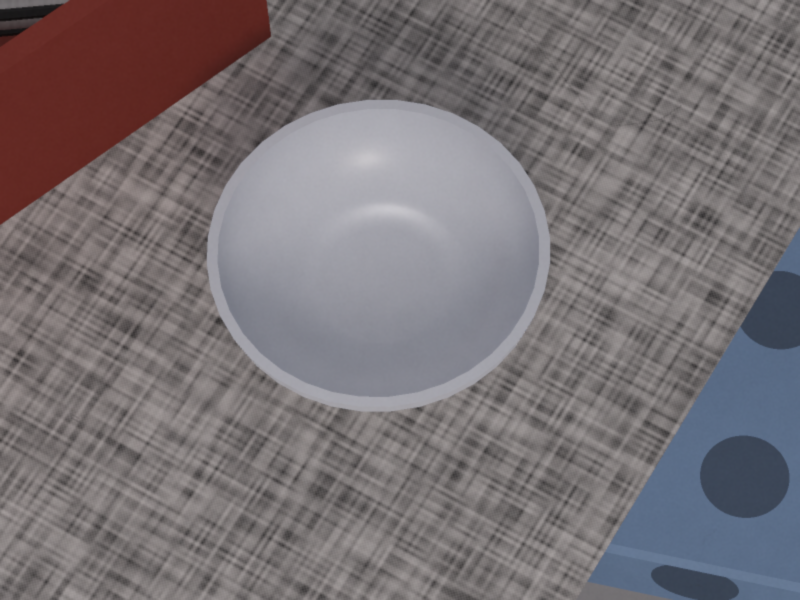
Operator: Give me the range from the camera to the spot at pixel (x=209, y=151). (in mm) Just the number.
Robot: 991
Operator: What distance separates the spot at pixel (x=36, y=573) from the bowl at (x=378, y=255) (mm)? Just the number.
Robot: 135
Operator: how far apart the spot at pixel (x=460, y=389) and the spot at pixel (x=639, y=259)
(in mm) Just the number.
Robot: 76
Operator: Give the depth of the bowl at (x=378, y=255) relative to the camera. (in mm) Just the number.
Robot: 970
